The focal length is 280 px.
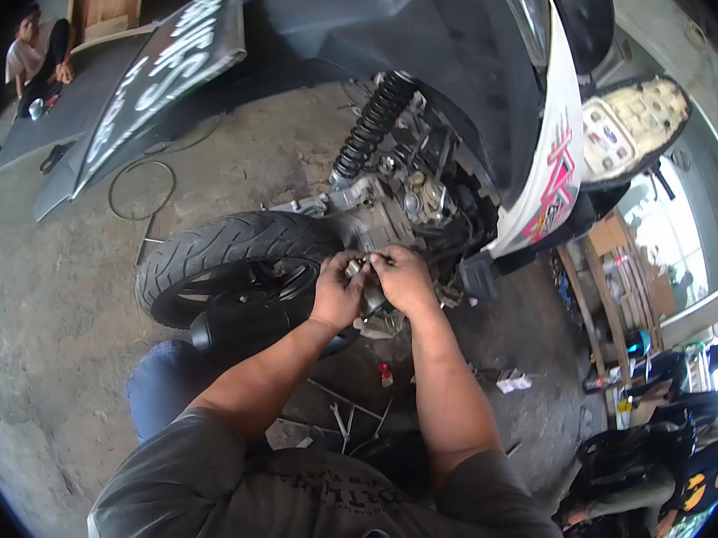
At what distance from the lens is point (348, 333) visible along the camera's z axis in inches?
23.54

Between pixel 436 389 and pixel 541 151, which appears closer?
pixel 541 151

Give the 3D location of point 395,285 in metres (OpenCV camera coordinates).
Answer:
(0.052, 0.024, 0.390)

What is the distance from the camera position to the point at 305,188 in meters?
1.07

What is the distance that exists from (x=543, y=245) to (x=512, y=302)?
2.131 ft

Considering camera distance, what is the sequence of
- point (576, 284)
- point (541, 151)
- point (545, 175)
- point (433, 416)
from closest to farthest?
point (541, 151)
point (545, 175)
point (433, 416)
point (576, 284)

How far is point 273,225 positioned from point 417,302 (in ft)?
0.79

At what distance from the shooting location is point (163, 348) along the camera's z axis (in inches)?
12.54

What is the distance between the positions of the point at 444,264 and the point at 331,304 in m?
0.28

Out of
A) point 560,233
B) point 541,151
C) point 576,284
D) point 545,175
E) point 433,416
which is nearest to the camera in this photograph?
point 541,151

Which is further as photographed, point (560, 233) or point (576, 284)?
point (576, 284)

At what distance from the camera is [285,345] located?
1.205ft

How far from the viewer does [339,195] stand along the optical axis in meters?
0.60

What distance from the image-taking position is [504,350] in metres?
1.20

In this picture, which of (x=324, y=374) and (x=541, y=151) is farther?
(x=324, y=374)

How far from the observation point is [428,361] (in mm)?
359

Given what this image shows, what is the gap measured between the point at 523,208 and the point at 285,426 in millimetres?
793

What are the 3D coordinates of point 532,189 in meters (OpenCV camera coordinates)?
(0.193, -0.089, 0.256)

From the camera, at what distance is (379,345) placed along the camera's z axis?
36.55 inches

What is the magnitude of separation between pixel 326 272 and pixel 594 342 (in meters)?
2.01

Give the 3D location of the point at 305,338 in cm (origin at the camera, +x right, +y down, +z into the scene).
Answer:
(-7.7, 9.9, 38.0)

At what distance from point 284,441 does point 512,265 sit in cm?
94.7

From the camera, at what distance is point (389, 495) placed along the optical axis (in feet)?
0.84
